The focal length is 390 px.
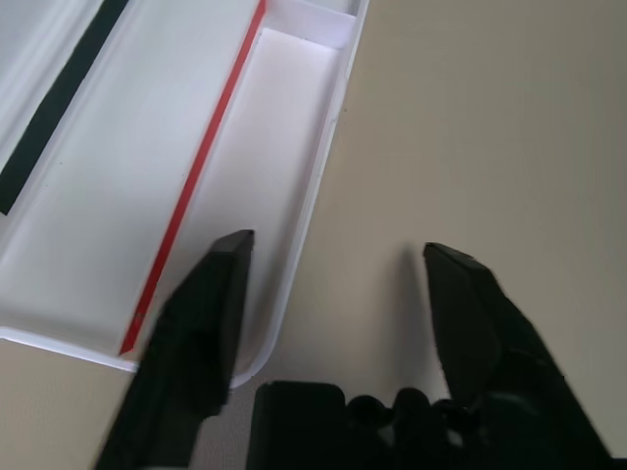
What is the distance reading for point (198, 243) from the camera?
0.122 m

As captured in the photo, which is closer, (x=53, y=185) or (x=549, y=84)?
(x=53, y=185)

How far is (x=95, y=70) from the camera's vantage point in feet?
0.451

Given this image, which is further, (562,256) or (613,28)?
(613,28)

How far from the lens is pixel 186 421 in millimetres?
70

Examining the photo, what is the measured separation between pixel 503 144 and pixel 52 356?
0.169 meters

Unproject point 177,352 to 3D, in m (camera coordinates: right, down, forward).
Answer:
(-0.024, 0.021, 0.069)

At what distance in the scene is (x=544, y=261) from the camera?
139mm

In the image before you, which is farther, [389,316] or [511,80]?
[511,80]

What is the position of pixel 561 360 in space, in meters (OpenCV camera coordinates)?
(0.083, 0.041, 0.128)

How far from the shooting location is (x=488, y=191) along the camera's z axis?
0.144 metres

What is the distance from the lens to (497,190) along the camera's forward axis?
0.145m

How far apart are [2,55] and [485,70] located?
0.573ft

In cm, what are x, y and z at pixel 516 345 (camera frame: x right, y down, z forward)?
(3.9, 2.1, 7.3)

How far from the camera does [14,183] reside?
0.389 feet

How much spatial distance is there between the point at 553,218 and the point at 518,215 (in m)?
0.014

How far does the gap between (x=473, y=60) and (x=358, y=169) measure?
0.075 metres

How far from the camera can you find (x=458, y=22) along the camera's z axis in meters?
0.167

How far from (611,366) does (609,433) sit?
21 mm

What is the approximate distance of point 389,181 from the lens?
0.456 ft
